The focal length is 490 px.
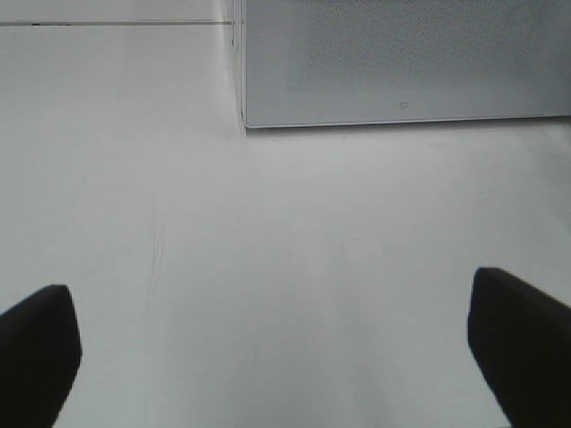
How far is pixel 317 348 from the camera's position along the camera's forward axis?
1.271 feet

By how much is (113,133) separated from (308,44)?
0.773ft

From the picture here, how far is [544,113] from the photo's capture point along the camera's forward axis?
22.42 inches

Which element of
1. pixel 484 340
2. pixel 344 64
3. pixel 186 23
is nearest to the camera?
pixel 484 340

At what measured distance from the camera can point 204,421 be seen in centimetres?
34.9

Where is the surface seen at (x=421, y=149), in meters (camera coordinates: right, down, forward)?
(0.149, -0.071, 0.538)

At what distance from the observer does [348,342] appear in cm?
39.2

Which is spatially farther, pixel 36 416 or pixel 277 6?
pixel 277 6

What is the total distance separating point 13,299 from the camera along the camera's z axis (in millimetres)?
400

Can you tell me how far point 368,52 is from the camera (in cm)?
47.3

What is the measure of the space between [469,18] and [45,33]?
0.54 m

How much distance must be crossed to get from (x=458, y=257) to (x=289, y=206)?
162 mm

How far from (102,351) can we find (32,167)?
0.23m

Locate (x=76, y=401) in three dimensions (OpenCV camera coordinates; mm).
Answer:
(-148, 133, 352)

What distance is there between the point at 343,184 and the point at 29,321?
0.42m

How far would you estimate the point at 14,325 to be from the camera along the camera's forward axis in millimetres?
97

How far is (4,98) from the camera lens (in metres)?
0.56

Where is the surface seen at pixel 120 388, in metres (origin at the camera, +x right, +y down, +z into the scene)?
(-0.120, 0.126, 0.360)

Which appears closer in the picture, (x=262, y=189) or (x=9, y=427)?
(x=9, y=427)

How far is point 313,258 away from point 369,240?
5.7cm

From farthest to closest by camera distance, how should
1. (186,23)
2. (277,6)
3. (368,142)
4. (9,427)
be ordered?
1. (186,23)
2. (368,142)
3. (277,6)
4. (9,427)

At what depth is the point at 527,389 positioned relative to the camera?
0.336ft

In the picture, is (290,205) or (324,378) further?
(290,205)
